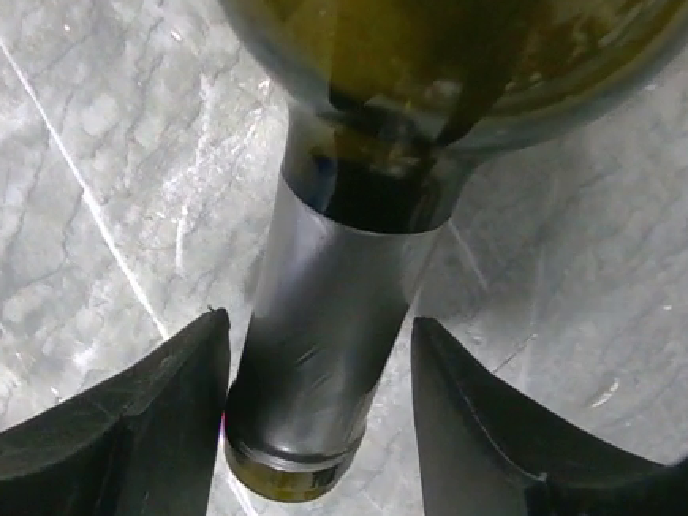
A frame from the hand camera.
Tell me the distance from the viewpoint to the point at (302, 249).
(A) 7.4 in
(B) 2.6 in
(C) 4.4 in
(C)
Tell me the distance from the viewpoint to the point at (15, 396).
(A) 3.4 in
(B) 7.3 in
(B)
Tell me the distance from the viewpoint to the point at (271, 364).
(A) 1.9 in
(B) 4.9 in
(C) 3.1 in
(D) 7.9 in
(B)
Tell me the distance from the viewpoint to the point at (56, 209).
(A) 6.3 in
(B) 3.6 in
(A)
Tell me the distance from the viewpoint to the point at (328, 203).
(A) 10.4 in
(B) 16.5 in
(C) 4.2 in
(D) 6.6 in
(C)
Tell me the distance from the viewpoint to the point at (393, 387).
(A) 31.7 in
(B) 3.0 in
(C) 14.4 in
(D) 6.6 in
(D)
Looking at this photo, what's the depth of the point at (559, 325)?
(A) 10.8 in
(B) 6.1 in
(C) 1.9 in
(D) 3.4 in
(B)
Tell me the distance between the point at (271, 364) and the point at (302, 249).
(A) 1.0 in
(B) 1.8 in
(A)
